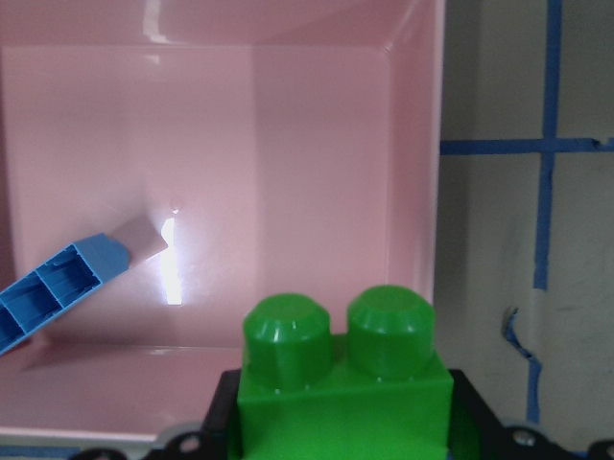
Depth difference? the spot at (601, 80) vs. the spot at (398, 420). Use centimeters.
17.7 cm
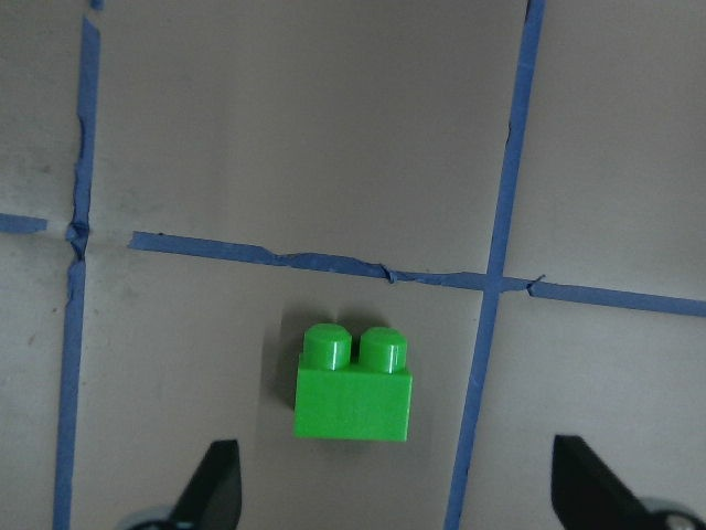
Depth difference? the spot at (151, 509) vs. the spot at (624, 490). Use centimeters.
20.0 cm
